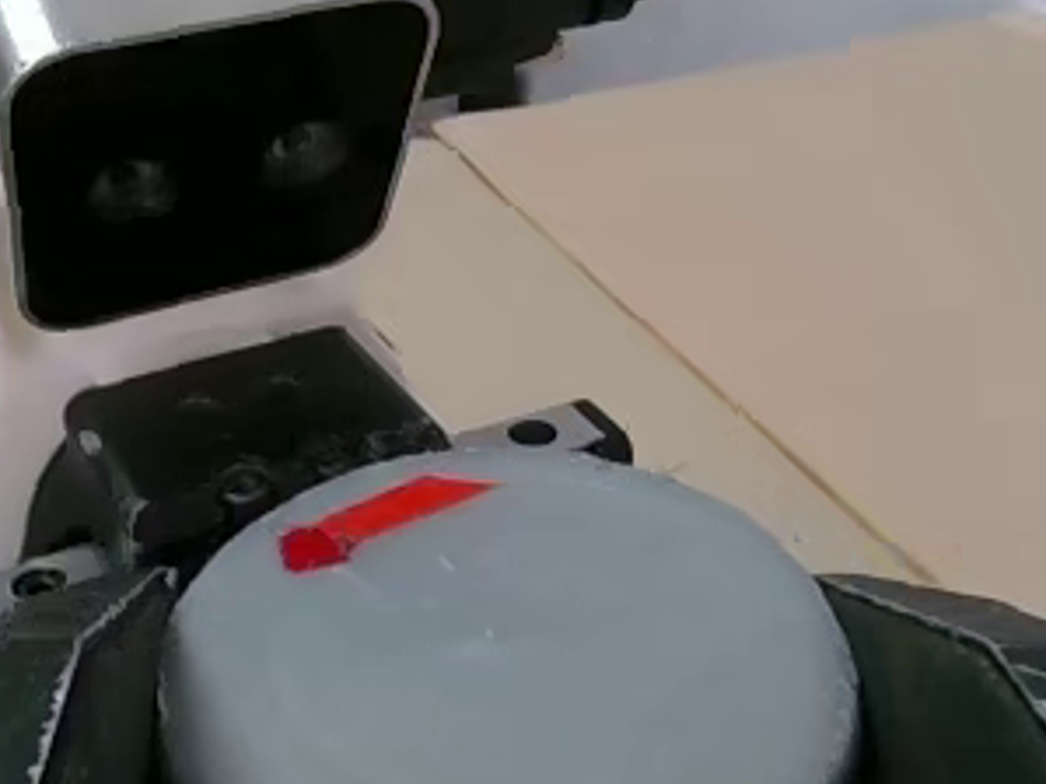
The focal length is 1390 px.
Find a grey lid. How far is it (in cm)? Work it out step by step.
Pixel: (509, 764)
Edge pixels: (166, 740), (855, 740)
Size in pixels = 855 - 166 = 689 px
Physical size ≈ 4.3 cm
Depth = focal length * physical size / size in pixels = 1390 * 4.3 / 689 = 8.7 cm
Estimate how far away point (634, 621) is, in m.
0.094
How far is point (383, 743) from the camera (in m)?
0.085
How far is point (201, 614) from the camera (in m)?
0.099
